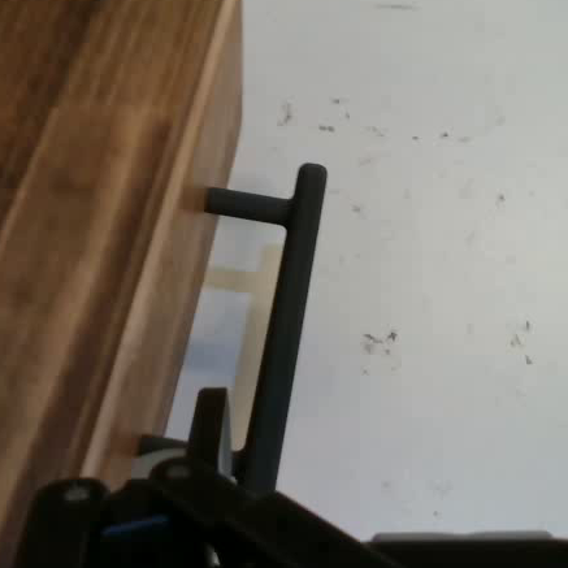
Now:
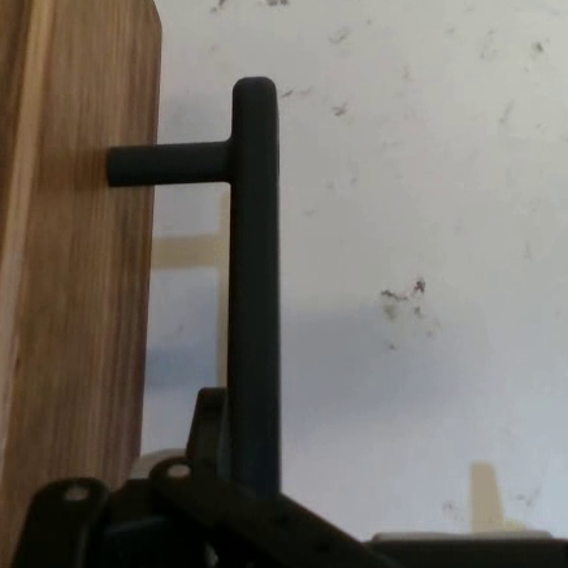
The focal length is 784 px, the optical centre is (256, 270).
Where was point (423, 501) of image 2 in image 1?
[369, 477]
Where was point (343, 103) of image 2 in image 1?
[361, 204]
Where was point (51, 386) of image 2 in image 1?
[163, 311]
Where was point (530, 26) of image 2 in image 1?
[499, 183]
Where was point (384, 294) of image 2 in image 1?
[366, 336]
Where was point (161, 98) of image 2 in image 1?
[232, 173]
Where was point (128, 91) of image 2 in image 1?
[221, 158]
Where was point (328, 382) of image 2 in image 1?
[316, 387]
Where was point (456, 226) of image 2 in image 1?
[425, 302]
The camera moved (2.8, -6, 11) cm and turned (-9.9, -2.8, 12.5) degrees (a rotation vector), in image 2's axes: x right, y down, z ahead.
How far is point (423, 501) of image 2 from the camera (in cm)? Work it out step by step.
Same point in image 1: (369, 477)
Lens distortion: small
With the camera's turn undone = (369, 477) rotated by (9.9, 2.8, -12.5) degrees = (432, 307)
Parallax in y = 307 − 501 = -194 px
Pixels from centre = 307 − 270 = 37 px
Depth = (focal length × move down − pixels from centre × move ahead) ÷ parallax = (784 × (-6) − 37 × 11) ÷ (-194) = (-4704 − 407) ÷ (-194) = -5111 ÷ (-194) = 26.3 cm
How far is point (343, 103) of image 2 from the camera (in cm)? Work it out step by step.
Same point in image 1: (361, 204)
Lens distortion: small
With the camera's turn undone = (361, 204) rotated by (9.9, 2.8, -12.5) degrees = (372, 38)
Parallax in y = 38 − 103 = -65 px
Pixels from centre = 38 − 270 = -232 px
Depth = (focal length × move down − pixels from centre × move ahead) ÷ parallax = (784 × (-6) − (-232) × 11) ÷ (-65) = (-4704 − (-2552)) ÷ (-65) = -2152 ÷ (-65) = 33.1 cm
